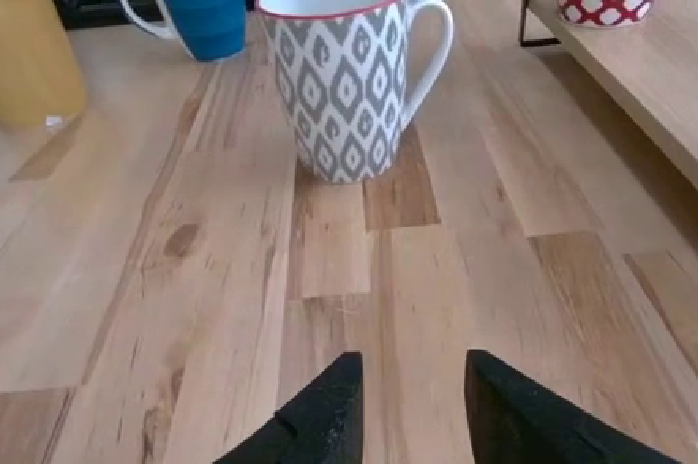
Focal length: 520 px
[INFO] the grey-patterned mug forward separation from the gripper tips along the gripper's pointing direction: 201 millimetres
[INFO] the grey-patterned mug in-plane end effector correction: left 28 millimetres / up 83 millimetres
